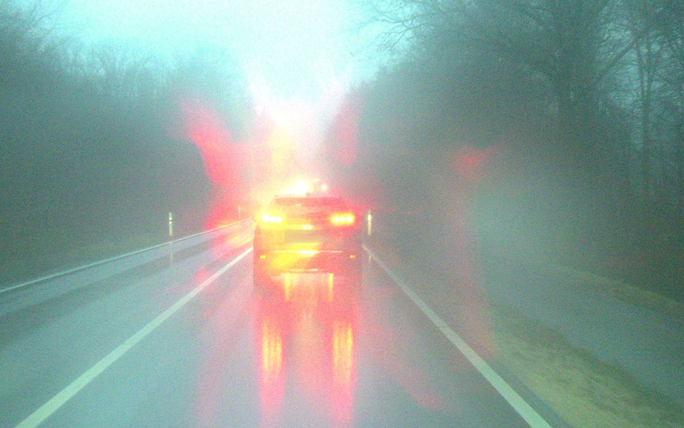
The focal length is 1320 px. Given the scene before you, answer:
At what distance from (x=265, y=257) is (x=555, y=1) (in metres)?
26.6

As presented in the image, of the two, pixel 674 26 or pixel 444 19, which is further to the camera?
pixel 444 19

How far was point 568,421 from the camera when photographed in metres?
9.21

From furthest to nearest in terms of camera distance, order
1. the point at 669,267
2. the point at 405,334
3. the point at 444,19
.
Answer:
the point at 444,19 → the point at 669,267 → the point at 405,334

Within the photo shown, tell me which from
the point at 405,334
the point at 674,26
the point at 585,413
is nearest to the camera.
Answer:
the point at 585,413

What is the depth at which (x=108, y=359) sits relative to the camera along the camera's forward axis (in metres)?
11.2

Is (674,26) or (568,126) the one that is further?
(568,126)

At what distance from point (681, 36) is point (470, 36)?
47.1 ft

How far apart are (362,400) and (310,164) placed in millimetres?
3631

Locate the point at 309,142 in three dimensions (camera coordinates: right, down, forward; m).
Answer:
(-0.49, -1.08, 20.08)

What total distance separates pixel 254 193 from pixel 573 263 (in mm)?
25596

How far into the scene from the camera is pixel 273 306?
20070 millimetres

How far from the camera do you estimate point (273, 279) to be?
65.8 feet

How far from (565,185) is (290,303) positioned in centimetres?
2559

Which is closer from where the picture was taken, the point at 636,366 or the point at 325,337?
the point at 636,366

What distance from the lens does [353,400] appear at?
20000 mm

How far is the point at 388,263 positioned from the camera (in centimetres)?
2010

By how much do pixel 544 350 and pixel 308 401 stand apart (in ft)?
22.0

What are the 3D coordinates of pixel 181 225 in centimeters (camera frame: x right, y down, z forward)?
(-660, 46, 5434)

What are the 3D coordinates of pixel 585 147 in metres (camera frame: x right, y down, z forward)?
(8.09, -2.21, 44.02)

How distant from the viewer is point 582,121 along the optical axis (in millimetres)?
43918

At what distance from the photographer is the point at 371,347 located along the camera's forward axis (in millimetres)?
20077

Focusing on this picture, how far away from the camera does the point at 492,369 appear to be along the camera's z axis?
11484 millimetres
